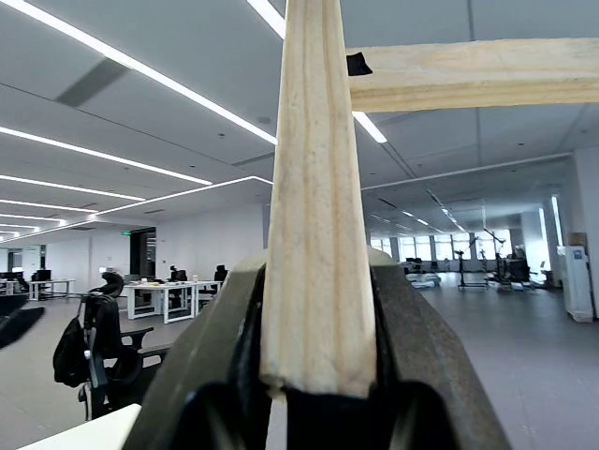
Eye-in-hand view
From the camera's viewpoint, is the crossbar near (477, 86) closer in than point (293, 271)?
no
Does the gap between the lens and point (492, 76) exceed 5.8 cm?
yes
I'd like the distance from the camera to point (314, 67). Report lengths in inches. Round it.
approximately 4 in
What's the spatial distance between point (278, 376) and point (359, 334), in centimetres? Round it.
approximately 2 cm
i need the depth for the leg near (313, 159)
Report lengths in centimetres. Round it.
approximately 8 cm
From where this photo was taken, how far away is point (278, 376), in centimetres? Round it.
approximately 6 cm
